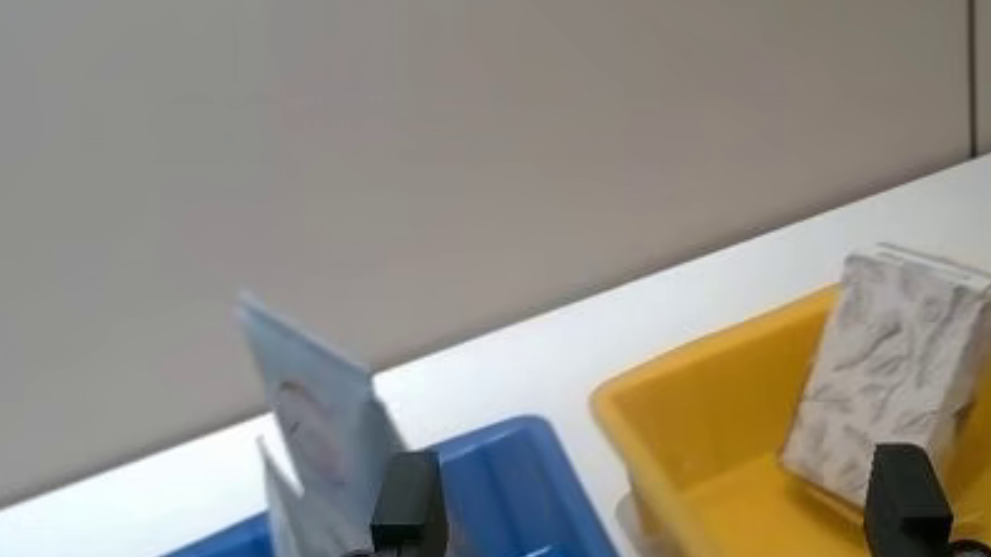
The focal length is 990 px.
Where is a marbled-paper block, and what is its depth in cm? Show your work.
Position in the image: (914, 325)
Edges: (854, 503), (936, 261)
Size in pixels = sqrt((936 - 854)^2 + (503 - 261)^2) = 256 px
Real size ≈ 9.8 cm
Distance from the camera = focal length * real size / size in pixels = 990 * 9.8 / 256 = 37.9 cm
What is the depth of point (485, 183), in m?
0.546
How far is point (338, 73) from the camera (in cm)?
48.4
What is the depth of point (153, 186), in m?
0.477
